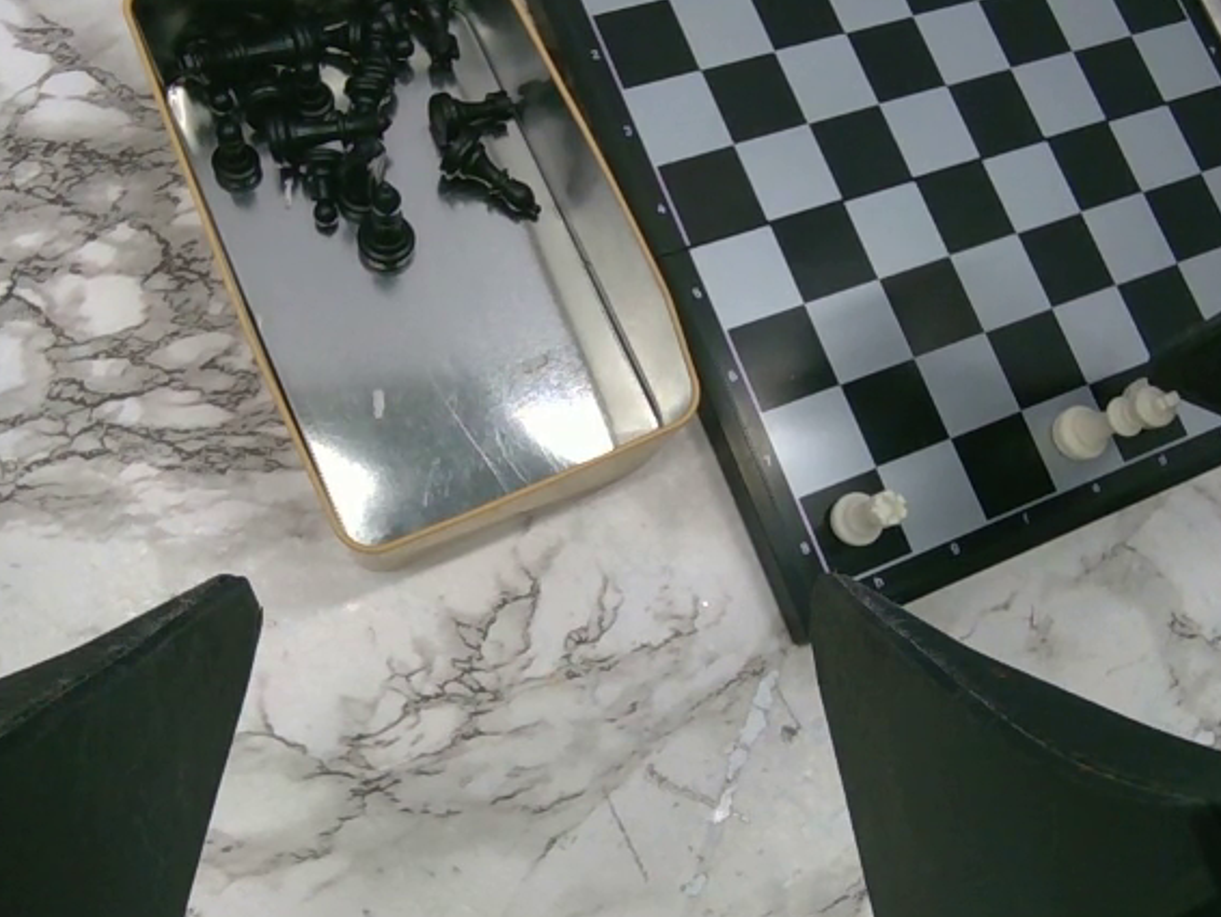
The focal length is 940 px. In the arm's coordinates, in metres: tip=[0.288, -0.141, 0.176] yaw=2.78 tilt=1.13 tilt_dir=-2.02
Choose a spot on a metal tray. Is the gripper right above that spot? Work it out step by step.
Metal tray: pixel (482, 378)
Where the gripper would land: (464, 659)
Offset right in the image: about 0.003 m
Offset up in the image: about 0.094 m
Image right, in the arm's axes = (cos(yaw), sin(yaw)) = (cos(2.78), sin(2.78)) = (-0.935, 0.354)
Image up, in the arm's axes = (-sin(yaw), cos(yaw)) = (-0.354, -0.935)
Move = offset right * image right + offset up * image up = 0.003 * (-0.935, 0.354) + 0.094 * (-0.354, -0.935) = (-0.036, -0.087) m
Goal = tip + move = (0.288, -0.141) + (-0.036, -0.087) = (0.252, -0.228) m
Length of the move = sqrt((-0.036)^2 + (-0.087)^2) = 0.094 m
Lined up (within 0.02 m)? 0.094 >= 0.02, so no
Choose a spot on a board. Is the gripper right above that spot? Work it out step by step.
Board: pixel (958, 184)
Where the gripper would land: (464, 659)
Offset right in the image: about 0.180 m
Offset up in the image: about 0.176 m
Image right, in the arm's axes = (cos(yaw), sin(yaw)) = (cos(2.78), sin(2.78)) = (-0.935, 0.354)
Image up, in the arm's axes = (-sin(yaw), cos(yaw)) = (-0.354, -0.935)
Move = offset right * image right + offset up * image up = 0.180 * (-0.935, 0.354) + 0.176 * (-0.354, -0.935) = (-0.231, -0.101) m
Goal = tip + move = (0.288, -0.141) + (-0.231, -0.101) = (0.057, -0.242) m
Length of the move = sqrt((-0.231)^2 + (-0.101)^2) = 0.252 m
Lined up (within 0.02 m)? 0.252 >= 0.02, so no
